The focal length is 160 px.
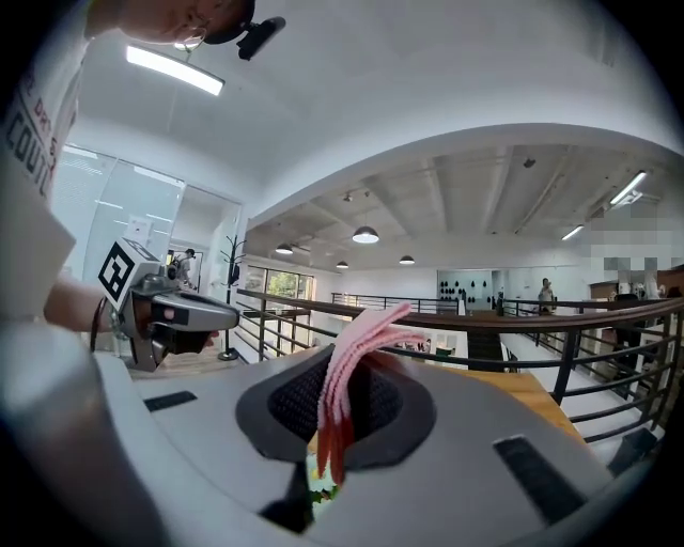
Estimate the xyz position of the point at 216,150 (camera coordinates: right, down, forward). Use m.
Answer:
(-1.840, -1.731, 1.663)

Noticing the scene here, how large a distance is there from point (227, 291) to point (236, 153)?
207.5 cm

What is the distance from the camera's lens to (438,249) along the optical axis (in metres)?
5.12

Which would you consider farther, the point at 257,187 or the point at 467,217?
the point at 467,217

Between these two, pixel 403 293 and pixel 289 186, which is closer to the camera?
pixel 289 186

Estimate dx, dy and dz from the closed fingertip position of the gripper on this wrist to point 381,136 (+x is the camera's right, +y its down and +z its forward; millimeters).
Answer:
(299, -1094, 934)

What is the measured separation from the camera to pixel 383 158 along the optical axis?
1.06 meters

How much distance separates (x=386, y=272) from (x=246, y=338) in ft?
16.82

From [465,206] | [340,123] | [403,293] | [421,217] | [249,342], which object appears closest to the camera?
[340,123]

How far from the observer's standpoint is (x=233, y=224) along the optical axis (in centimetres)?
214.0

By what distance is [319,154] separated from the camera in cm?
147.4

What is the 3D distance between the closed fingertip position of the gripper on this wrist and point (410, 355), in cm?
85.8

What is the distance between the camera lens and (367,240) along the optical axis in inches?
119.38

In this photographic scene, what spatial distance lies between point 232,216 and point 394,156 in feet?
8.28

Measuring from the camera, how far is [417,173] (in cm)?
279.7

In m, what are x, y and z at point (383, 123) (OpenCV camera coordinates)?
(0.326, -1.205, 1.049)

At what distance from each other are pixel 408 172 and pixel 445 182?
0.85 m

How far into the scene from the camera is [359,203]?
3.92m

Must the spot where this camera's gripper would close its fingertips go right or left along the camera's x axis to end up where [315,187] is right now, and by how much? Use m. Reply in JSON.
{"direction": "left", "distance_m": 0.266}

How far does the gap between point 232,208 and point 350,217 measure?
3134 millimetres

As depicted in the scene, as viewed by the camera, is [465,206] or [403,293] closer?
[465,206]

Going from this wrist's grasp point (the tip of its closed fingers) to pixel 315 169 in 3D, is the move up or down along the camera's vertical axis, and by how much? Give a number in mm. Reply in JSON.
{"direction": "up", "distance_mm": 1051}

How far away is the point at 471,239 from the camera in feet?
14.95

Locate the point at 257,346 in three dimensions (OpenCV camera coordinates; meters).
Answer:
(-1.142, 1.021, 1.876)

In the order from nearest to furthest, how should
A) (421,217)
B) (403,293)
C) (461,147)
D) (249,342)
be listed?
(461,147) < (249,342) < (421,217) < (403,293)

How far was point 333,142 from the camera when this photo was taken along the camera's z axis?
1.37m

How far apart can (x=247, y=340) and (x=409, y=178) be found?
410.9 cm
